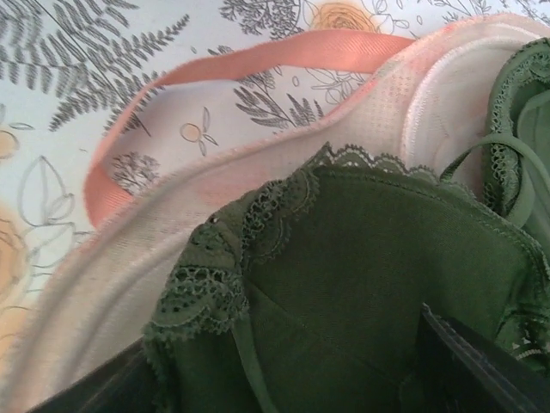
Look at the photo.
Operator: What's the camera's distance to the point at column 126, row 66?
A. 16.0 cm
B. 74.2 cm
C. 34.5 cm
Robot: A
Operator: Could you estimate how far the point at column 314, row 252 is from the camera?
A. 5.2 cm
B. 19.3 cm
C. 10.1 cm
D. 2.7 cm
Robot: C
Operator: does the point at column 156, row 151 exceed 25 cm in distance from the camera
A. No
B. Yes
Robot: A
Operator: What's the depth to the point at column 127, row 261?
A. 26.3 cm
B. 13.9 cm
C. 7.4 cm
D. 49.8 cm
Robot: B
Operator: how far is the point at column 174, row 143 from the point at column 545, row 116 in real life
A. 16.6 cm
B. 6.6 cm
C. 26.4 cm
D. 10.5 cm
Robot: A
